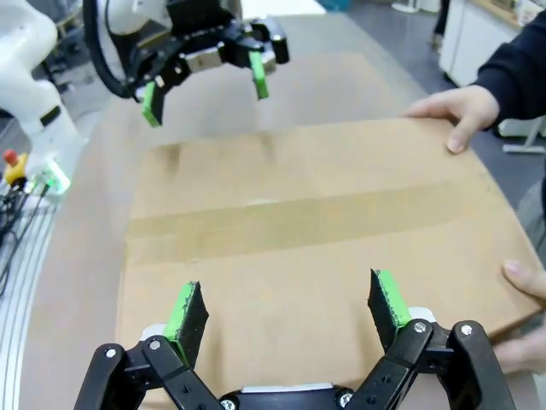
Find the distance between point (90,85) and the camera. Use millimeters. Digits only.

2553

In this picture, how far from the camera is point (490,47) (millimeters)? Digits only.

1672

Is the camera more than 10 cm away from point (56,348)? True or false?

true

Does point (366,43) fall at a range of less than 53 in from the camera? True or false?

false

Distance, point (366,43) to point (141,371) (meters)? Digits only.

3.470

